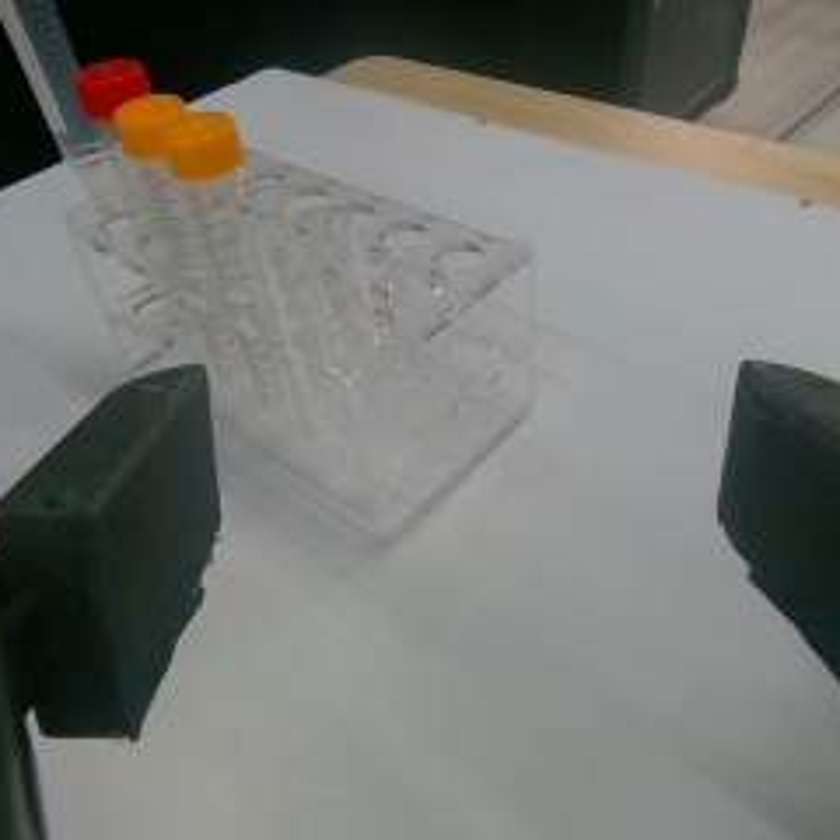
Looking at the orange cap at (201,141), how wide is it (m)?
0.021 meters

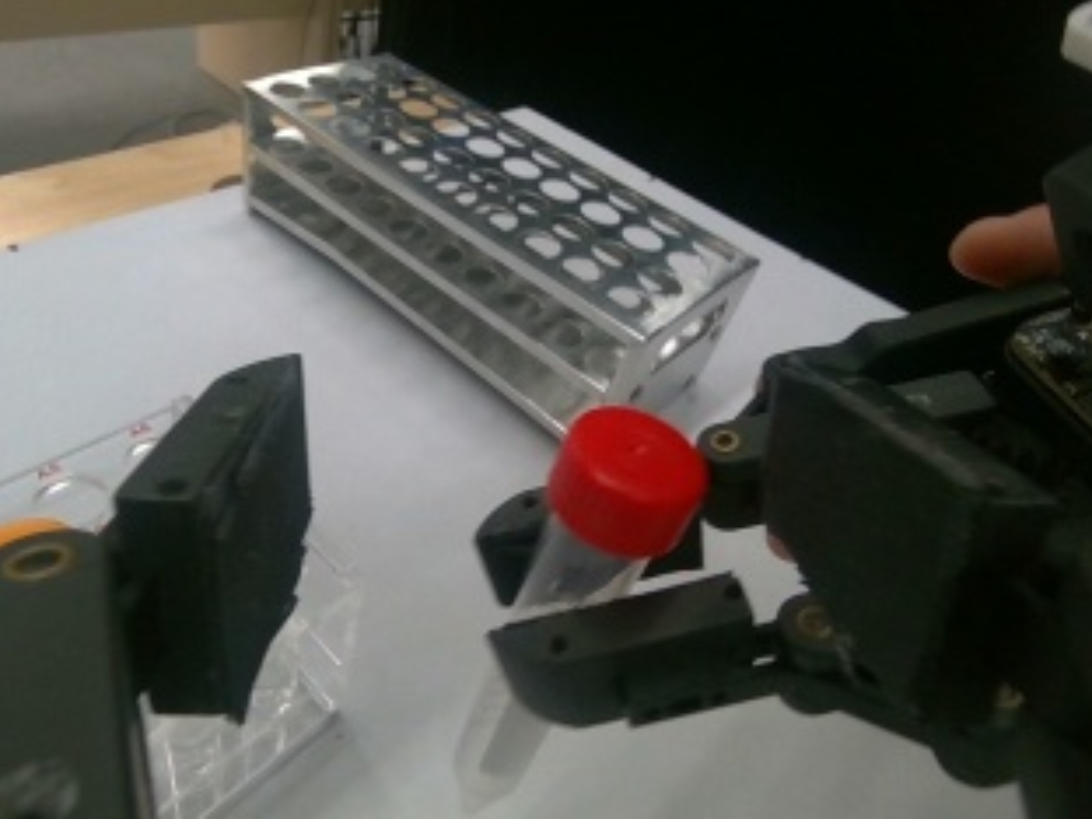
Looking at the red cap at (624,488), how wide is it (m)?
0.020 meters

